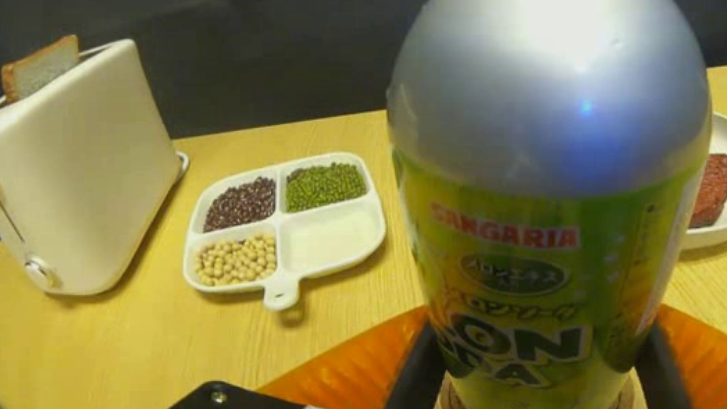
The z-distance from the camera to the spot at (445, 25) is 7.0 centimetres.
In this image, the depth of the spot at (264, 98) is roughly 58.8 centimetres.
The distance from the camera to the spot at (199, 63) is 56.4 centimetres.
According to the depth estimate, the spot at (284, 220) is 34.9 centimetres from the camera.
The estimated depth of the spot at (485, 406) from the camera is 13.5 centimetres.
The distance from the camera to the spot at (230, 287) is 30.4 centimetres.
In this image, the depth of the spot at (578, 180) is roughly 6.2 centimetres.
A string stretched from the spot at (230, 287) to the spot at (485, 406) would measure 21.3 centimetres.
